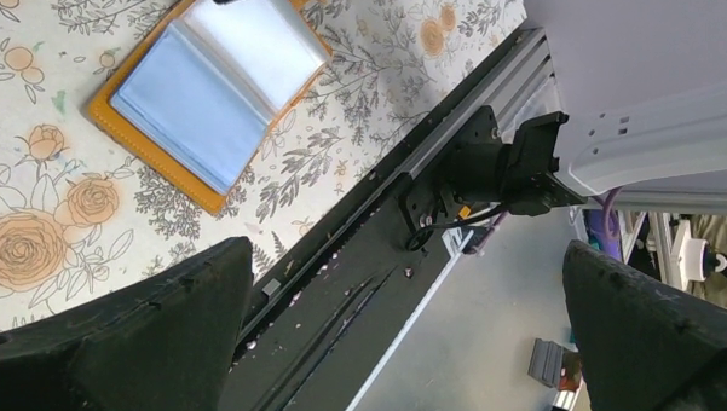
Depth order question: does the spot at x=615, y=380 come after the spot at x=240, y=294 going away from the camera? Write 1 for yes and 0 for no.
0
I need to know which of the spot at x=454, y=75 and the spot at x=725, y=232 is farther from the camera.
spot at x=725, y=232
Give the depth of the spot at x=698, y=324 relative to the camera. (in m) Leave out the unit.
0.08
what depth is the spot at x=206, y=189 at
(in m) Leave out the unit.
0.35
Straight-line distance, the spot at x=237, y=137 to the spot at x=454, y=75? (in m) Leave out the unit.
0.30
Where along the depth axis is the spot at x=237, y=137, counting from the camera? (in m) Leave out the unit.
0.36
